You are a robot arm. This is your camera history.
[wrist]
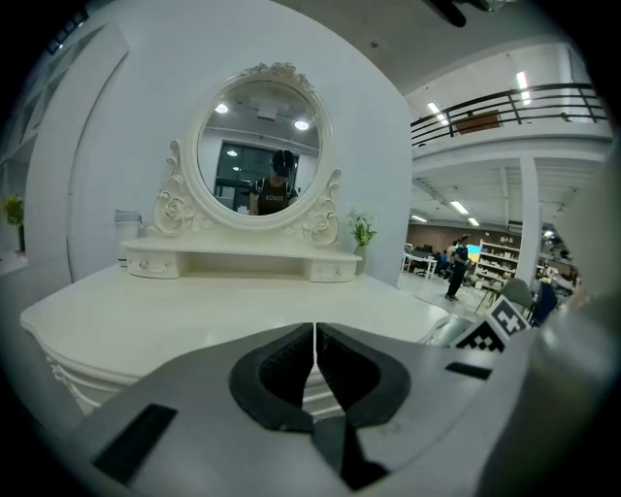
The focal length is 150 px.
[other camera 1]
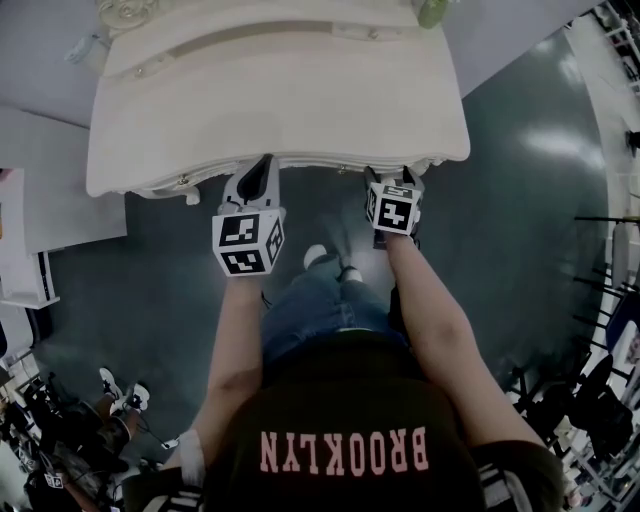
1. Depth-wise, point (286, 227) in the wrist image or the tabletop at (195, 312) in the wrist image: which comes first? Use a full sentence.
Looking at point (286, 227) in the wrist image and the tabletop at (195, 312) in the wrist image, what sits nearer the lens is the tabletop at (195, 312) in the wrist image.
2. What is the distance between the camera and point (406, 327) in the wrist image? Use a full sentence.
The photo places point (406, 327) in the wrist image at a depth of 243 millimeters.
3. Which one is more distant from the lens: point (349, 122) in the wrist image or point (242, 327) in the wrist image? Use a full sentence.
Between point (349, 122) in the wrist image and point (242, 327) in the wrist image, the object deeper in the scene is point (349, 122) in the wrist image.
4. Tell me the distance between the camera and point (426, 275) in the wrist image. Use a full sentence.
The depth of point (426, 275) in the wrist image is 4336 millimeters.
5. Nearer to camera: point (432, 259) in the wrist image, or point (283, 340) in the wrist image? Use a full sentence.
Looking at point (432, 259) in the wrist image and point (283, 340) in the wrist image, the camera sits closer to point (283, 340) in the wrist image.
